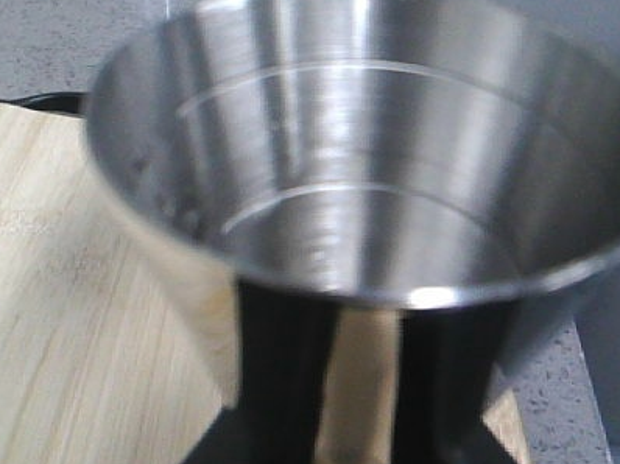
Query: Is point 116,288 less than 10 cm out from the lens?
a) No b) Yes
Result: a
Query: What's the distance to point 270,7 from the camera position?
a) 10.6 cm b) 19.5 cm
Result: a
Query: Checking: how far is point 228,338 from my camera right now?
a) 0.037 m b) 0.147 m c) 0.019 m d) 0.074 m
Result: d
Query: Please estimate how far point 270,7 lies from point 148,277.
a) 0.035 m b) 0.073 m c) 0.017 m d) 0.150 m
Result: d
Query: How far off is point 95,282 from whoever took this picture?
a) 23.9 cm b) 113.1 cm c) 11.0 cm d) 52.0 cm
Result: a
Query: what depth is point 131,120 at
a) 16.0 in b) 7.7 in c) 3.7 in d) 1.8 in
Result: c
